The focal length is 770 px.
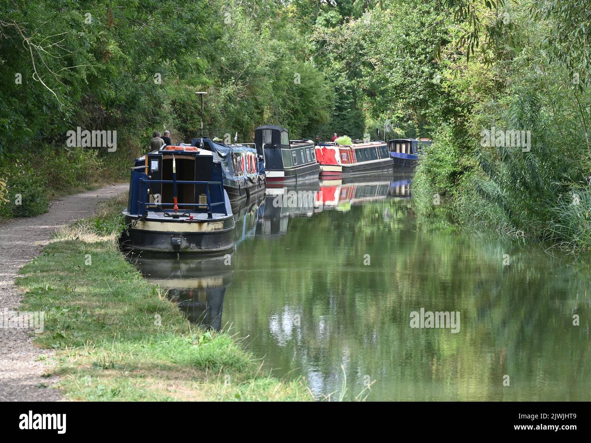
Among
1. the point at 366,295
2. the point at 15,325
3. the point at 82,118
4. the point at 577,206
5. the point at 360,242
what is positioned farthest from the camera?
the point at 82,118

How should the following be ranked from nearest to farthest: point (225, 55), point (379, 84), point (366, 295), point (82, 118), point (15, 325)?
point (15, 325), point (366, 295), point (82, 118), point (225, 55), point (379, 84)

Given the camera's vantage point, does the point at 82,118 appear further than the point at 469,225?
Yes

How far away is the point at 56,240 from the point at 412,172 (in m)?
42.5

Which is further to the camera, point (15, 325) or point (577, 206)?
point (577, 206)

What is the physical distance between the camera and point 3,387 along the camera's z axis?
6062 millimetres

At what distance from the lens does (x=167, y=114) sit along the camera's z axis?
33.7 m

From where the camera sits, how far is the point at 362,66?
47831 mm

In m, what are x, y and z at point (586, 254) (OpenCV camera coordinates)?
(6.06, 0.69, 16.08)

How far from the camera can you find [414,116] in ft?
107

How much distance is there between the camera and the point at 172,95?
32.7 meters

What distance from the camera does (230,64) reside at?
140ft

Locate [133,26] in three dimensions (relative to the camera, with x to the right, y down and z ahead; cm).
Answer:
(-490, -592, 2341)

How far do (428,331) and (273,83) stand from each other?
38.2m

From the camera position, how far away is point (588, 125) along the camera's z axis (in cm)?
1689

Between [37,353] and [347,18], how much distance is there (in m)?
49.5

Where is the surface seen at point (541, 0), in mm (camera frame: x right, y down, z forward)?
(4069, -3662, 12761)

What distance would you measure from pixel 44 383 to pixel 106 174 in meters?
23.5

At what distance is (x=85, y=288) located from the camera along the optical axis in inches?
405

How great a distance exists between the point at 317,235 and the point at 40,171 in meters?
8.45

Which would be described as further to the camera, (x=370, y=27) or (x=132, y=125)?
(x=370, y=27)

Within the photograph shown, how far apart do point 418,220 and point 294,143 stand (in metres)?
19.3

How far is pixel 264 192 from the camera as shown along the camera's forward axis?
3582 cm
